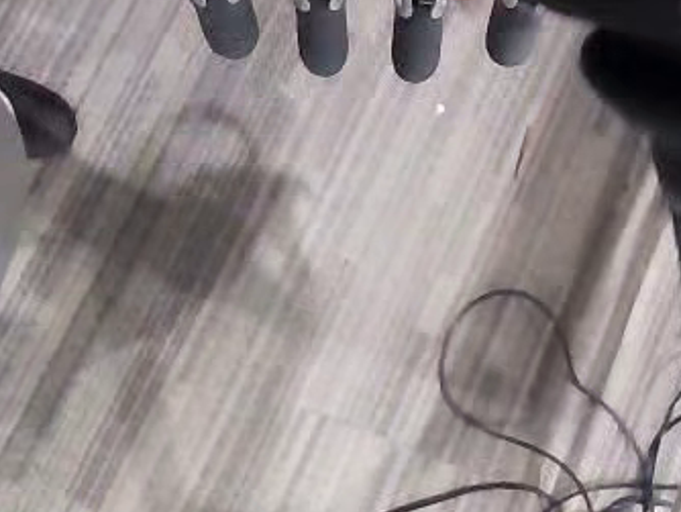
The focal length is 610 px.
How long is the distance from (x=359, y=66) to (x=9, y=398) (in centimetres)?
44.7

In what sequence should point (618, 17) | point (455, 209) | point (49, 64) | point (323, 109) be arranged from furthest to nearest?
point (455, 209), point (323, 109), point (49, 64), point (618, 17)

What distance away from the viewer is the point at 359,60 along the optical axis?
0.631m

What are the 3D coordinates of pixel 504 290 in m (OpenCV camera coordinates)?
(0.192, 0.039, 0.708)

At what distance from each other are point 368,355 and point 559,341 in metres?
0.244

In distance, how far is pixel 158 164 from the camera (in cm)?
59.2

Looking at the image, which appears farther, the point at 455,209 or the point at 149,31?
the point at 455,209

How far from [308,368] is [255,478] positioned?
0.391ft

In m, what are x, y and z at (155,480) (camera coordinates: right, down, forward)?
(-0.172, 0.210, 0.623)

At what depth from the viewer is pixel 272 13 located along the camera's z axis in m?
0.603

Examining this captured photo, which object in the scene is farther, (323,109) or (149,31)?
(323,109)

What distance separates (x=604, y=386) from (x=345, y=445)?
338mm

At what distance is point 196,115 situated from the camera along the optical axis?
1.955ft

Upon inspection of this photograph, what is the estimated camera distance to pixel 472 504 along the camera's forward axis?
0.728 meters

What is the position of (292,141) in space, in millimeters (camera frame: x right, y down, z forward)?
(-46, -116, 622)

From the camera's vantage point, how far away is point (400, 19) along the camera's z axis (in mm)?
161

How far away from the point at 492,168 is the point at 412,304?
0.178m

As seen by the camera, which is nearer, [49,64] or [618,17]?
[618,17]

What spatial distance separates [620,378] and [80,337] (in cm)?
62.0

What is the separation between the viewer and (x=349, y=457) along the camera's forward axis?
2.222 ft

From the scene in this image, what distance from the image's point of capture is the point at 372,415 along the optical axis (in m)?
0.679

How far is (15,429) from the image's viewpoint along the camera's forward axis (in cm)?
58.5

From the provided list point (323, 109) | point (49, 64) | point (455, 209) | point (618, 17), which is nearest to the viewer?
point (618, 17)
